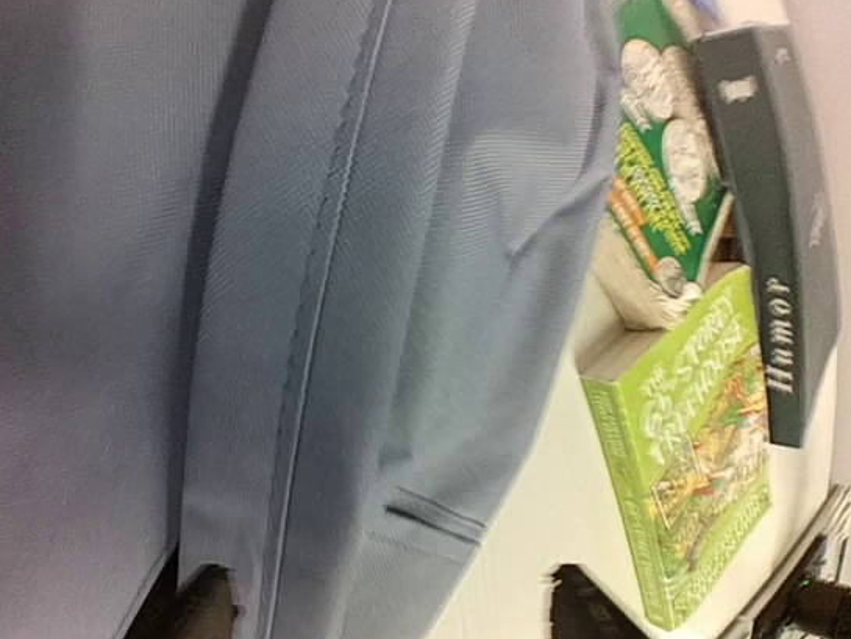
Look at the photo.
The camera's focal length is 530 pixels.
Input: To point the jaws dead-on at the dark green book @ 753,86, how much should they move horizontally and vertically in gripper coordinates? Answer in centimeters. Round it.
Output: 19cm right and 10cm up
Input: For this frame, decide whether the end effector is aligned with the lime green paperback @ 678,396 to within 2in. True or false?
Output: false
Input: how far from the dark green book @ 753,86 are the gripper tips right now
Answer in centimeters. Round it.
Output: 29cm
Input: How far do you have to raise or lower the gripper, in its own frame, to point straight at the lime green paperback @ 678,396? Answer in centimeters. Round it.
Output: 5cm down
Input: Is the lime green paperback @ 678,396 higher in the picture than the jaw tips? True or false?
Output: true
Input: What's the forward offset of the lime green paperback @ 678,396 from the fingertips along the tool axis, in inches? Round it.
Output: 5in
